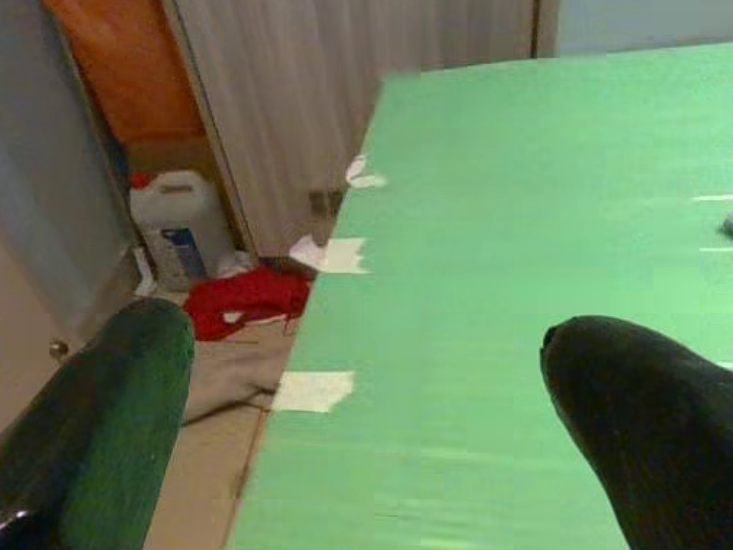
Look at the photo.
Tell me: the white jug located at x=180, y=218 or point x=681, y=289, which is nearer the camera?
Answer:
That's point x=681, y=289.
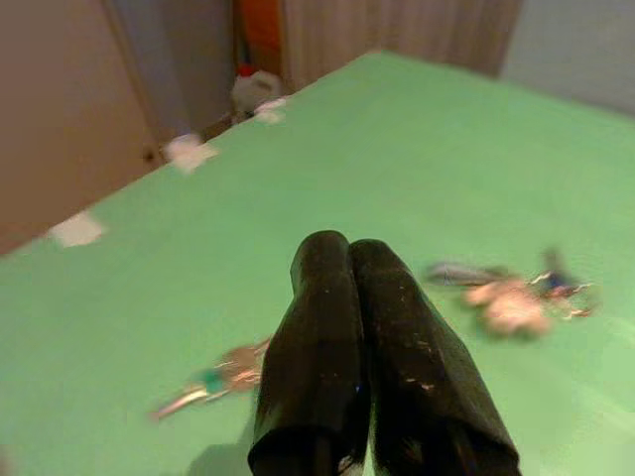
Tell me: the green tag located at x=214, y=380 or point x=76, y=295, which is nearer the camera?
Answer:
That's the green tag located at x=214, y=380.
